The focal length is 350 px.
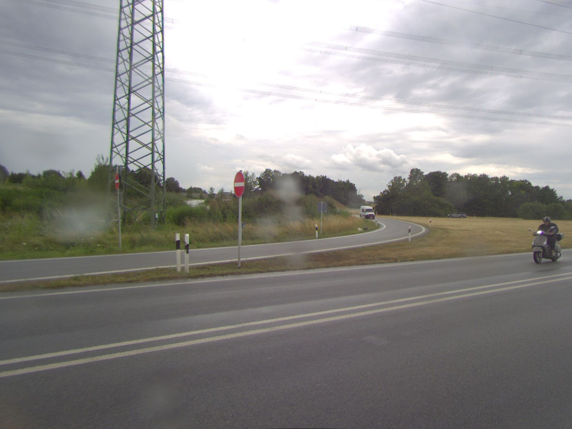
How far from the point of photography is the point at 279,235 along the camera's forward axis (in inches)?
923

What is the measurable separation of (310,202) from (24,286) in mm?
40069

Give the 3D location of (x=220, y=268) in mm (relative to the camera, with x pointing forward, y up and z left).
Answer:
(9857, -1436, 1798)

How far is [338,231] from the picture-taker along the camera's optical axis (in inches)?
1223

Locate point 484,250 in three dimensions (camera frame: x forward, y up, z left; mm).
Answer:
(15469, -1587, -9015)

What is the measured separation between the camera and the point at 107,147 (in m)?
23.7

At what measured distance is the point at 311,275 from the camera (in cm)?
901

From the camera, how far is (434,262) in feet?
38.5

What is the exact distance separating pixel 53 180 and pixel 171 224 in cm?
3239

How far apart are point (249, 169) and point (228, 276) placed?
327 centimetres

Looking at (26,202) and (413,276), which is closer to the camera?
(413,276)

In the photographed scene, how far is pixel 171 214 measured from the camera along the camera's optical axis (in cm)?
3118

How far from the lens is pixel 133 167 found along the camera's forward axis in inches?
1044

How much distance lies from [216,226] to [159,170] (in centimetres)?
591

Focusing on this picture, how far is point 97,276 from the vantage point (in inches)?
327

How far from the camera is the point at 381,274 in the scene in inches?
370

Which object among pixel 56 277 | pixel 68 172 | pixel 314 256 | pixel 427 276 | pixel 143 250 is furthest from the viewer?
pixel 68 172

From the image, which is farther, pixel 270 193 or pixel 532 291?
pixel 270 193

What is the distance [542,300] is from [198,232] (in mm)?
19818

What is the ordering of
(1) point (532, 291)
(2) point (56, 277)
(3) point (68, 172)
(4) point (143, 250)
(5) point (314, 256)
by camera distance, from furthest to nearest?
(3) point (68, 172) → (4) point (143, 250) → (5) point (314, 256) → (2) point (56, 277) → (1) point (532, 291)

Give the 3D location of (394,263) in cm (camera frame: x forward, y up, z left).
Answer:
(1122, -152, -353)

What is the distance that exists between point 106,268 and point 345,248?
992 cm

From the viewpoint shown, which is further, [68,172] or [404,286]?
[68,172]
